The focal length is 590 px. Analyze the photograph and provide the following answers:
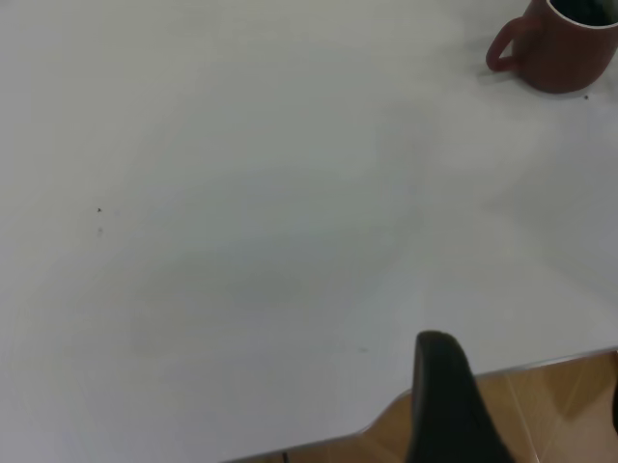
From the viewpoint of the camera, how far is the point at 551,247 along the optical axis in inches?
20.58

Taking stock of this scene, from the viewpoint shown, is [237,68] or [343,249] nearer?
[343,249]

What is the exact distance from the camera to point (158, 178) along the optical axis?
552 mm

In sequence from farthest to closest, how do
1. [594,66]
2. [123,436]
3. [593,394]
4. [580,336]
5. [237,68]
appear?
1. [593,394]
2. [237,68]
3. [594,66]
4. [580,336]
5. [123,436]

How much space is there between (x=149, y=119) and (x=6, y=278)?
0.196 metres

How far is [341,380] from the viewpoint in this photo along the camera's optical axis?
470 millimetres

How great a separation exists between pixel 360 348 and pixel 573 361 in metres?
0.172

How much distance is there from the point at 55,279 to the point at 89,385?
0.100m

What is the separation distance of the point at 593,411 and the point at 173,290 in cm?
127.4

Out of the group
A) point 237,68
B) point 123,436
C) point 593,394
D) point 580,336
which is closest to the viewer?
point 123,436

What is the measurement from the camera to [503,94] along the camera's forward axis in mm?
598

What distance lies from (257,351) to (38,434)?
0.573 ft

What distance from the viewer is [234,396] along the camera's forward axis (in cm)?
46.4

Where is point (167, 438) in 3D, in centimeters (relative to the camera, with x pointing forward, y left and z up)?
(45.1, 11.2, -15.2)

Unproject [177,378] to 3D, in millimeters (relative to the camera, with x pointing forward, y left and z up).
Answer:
(471, 110, -111)

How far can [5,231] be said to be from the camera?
527mm

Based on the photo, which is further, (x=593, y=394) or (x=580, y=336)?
(x=593, y=394)

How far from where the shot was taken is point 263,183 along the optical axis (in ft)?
1.806

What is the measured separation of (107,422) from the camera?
45.6 cm

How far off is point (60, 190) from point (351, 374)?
1.026 ft

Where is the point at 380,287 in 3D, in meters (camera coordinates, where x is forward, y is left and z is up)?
(0.505, -0.056, -0.042)

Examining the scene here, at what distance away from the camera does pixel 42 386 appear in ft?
1.535
